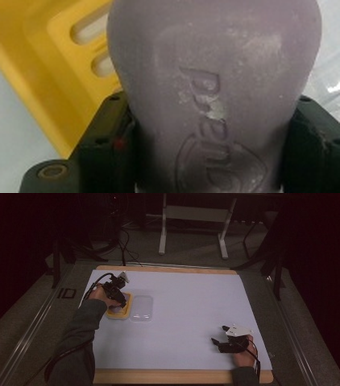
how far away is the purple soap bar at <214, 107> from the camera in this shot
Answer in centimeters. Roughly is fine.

7 centimetres.

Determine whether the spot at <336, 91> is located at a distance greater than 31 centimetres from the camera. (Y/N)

N.

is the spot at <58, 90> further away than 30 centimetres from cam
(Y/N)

N.

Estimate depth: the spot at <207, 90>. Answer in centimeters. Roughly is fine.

7 centimetres.

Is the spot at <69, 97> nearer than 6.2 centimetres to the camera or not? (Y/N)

N.

